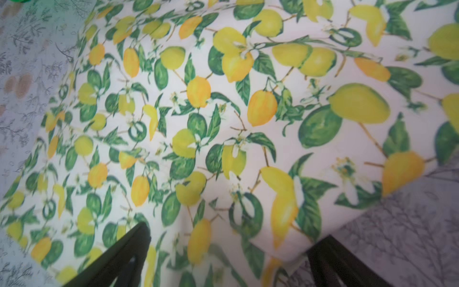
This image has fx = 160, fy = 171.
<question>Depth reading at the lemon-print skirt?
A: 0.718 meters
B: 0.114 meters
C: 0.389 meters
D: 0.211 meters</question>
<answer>B</answer>
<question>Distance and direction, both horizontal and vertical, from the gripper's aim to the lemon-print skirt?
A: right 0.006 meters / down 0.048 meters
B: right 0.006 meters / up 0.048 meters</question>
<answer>B</answer>
